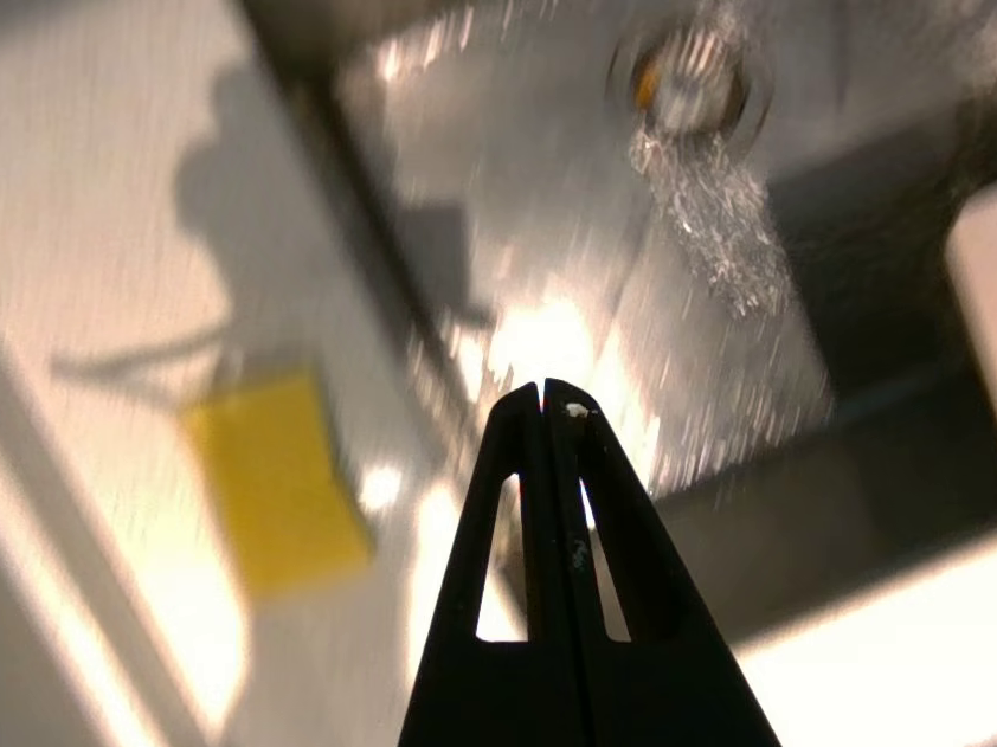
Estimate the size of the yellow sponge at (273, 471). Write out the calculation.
True size: about 9.0 cm
Edges: (244, 387), (311, 582)
Apparent size = sqrt((311 - 244)^2 + (582 - 387)^2) = 206 px
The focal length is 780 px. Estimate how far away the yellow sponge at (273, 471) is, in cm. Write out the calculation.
Depth = focal length * true size / apparent size = 780 * 9.0 / 206 = 34.1 cm
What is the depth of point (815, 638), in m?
0.378
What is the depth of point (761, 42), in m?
0.549
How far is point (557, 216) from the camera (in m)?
0.575
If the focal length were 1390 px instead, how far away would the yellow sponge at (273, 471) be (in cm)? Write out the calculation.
Depth = focal length * true size / apparent size = 1390 * 9.0 / 206 = 60.7 cm
